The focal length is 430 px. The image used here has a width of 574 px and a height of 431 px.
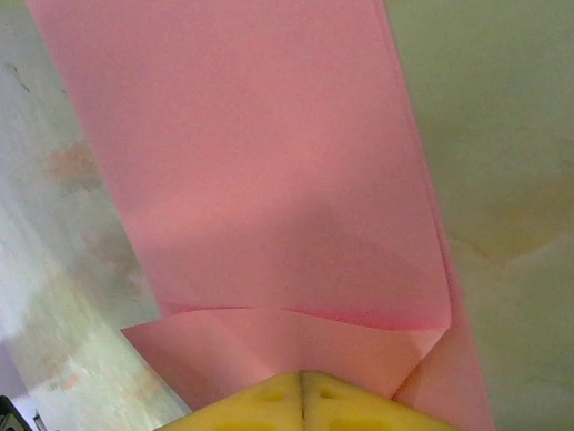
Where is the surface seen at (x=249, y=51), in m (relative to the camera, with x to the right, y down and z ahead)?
(-0.006, -0.027, 0.072)

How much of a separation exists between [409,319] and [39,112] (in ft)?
0.486

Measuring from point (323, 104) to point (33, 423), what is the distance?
30.78 inches

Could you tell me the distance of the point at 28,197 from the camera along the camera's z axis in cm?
20.8

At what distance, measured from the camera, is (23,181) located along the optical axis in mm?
202

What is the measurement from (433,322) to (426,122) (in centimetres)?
3.0

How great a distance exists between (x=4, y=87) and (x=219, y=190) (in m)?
0.134

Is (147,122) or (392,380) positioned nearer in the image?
(392,380)

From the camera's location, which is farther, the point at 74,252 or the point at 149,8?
the point at 74,252

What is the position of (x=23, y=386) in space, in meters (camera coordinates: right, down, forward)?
(-0.397, 0.257, 0.648)

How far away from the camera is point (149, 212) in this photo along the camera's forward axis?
0.119m

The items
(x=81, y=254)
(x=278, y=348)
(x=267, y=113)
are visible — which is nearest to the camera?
(x=267, y=113)

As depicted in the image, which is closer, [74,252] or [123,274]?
[123,274]

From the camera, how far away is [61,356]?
0.296 m

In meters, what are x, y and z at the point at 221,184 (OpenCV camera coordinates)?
(-0.014, -0.006, 0.090)

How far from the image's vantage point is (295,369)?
0.306 feet

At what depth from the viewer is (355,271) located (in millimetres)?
72

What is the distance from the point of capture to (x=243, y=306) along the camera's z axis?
101 millimetres

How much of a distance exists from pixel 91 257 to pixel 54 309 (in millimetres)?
112

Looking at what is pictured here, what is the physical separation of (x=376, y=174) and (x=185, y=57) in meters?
0.046

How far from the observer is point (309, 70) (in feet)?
0.212

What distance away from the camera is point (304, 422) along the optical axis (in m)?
0.068

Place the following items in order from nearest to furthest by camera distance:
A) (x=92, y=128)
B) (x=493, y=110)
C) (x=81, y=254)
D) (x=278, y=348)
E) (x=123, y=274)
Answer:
(x=493, y=110)
(x=278, y=348)
(x=92, y=128)
(x=123, y=274)
(x=81, y=254)
